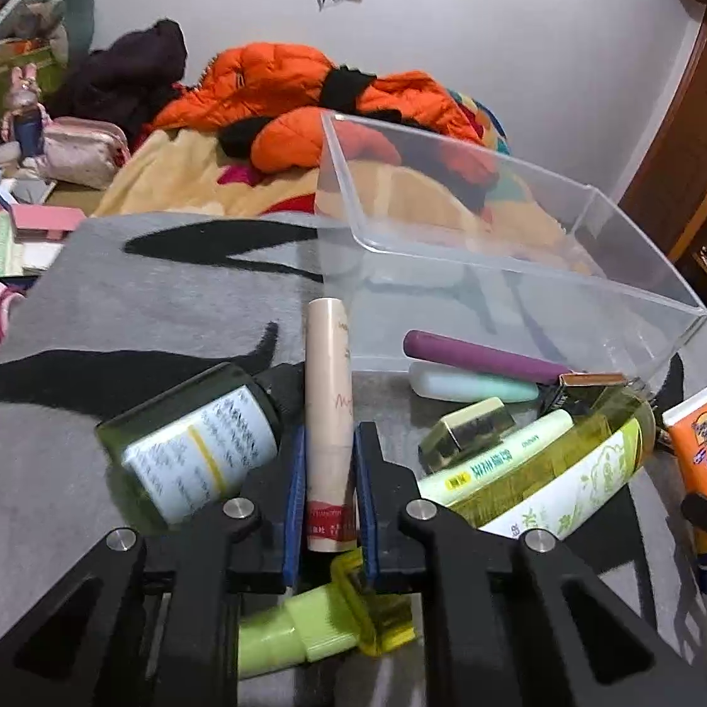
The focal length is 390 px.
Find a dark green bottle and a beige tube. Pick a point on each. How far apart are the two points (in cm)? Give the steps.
Dark green bottle: pixel (194, 441), depth ≈ 9.9 cm
Beige tube: pixel (327, 384), depth ≈ 11.9 cm
Offset across the image ≈ 3.9 cm
Depth offset = 11.9 − 9.9 = 2.0 cm
Straight-line distance = √(offset across the image² + depth offset²) = √(3.9² + 2.0²) = 4.4 cm
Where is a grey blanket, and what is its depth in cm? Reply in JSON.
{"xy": [131, 322], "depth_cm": 16.9}
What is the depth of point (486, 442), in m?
0.144
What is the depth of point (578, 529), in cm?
14.2
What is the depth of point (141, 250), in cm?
20.1
